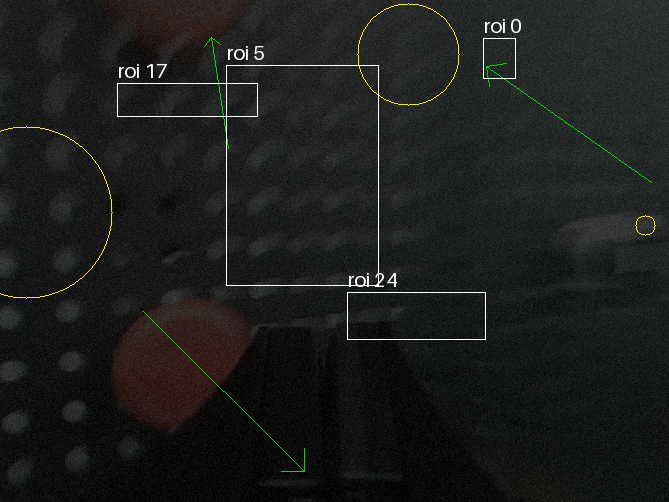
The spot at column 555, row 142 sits 26.8 centimeters from the camera.
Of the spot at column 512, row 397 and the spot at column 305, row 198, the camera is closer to the spot at column 305, row 198.
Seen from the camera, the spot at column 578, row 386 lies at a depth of 28.4 centimeters.
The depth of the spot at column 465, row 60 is 23.6 centimeters.
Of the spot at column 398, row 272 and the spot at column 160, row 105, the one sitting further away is the spot at column 398, row 272.
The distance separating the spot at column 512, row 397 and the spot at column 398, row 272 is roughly 9.5 centimeters.
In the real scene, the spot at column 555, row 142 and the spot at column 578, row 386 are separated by 13.3 centimeters, point to point.
